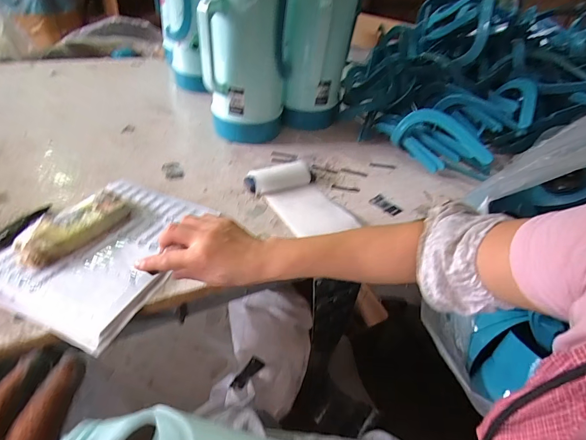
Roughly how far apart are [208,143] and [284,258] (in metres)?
0.473

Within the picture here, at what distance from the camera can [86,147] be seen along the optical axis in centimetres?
66.8

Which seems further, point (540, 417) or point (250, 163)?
point (250, 163)

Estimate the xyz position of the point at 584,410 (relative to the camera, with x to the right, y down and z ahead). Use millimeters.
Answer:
(153, 100, 192)

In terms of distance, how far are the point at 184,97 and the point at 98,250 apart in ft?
2.111

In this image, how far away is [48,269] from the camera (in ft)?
1.343

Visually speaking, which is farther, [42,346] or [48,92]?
[48,92]

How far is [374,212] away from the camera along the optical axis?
2.002 feet

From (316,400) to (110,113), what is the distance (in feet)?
2.849

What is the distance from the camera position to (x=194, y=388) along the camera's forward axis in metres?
0.572

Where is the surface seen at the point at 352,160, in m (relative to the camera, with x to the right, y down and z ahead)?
(0.124, -0.128, 0.742)

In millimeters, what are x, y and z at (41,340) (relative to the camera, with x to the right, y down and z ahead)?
(-272, 129, 358)

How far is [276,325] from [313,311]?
65 mm

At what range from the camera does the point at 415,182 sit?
27.78 inches

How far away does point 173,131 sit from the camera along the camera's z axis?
764 millimetres

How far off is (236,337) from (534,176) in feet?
1.740

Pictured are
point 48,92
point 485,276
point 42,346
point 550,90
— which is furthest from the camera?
point 48,92

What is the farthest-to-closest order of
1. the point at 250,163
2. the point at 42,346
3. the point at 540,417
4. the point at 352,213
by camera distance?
1. the point at 250,163
2. the point at 352,213
3. the point at 42,346
4. the point at 540,417

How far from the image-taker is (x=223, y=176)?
659 millimetres

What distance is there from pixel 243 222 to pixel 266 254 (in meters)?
0.205

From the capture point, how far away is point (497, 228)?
0.325 metres

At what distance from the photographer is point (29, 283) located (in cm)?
39.6

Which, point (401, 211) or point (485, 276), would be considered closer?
point (485, 276)
